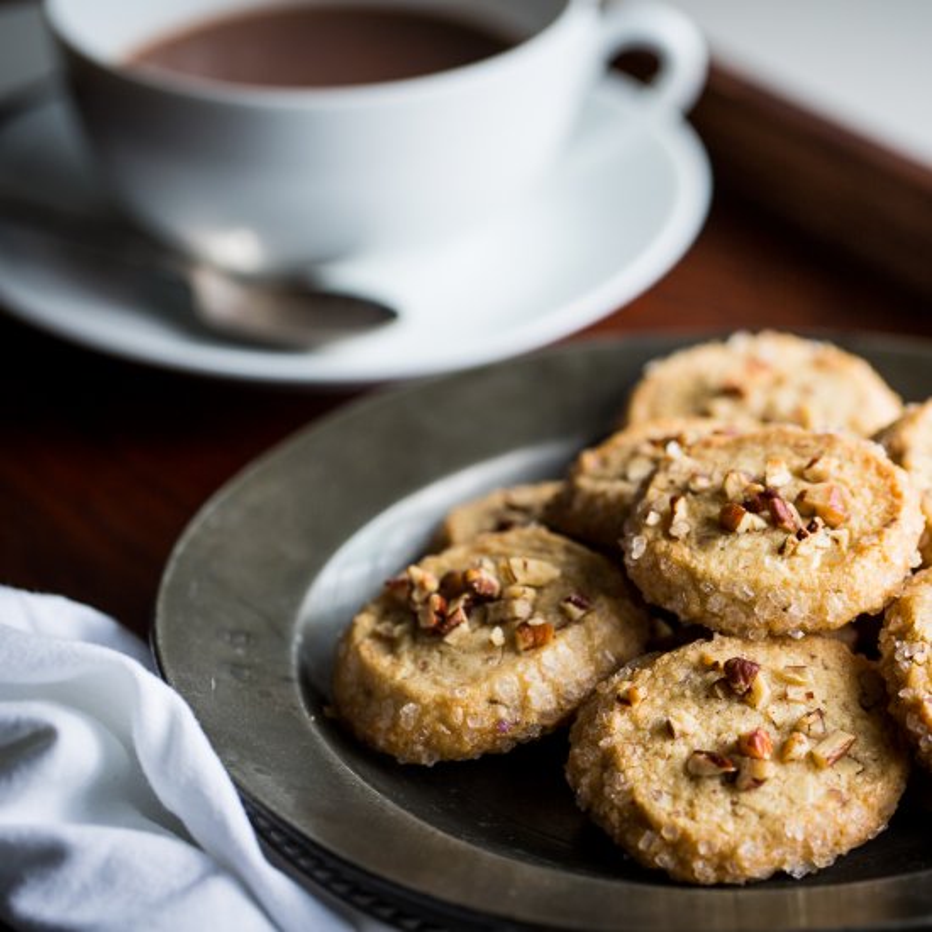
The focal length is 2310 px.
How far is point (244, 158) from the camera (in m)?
0.469
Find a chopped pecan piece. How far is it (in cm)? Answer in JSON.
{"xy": [531, 571], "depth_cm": 37.6}
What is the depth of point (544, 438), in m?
0.436
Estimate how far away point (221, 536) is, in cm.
40.6
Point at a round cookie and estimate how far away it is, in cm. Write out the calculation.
Pixel: (739, 760)
Edges: (566, 770), (902, 749)
Span in pixels = √((902 - 566)² + (770 - 749)²) = 337 px
Actual span ≈ 5.1 cm
Distance = focal length · actual span / span in pixels = 2310 · 5.1 / 337 = 35.0 cm
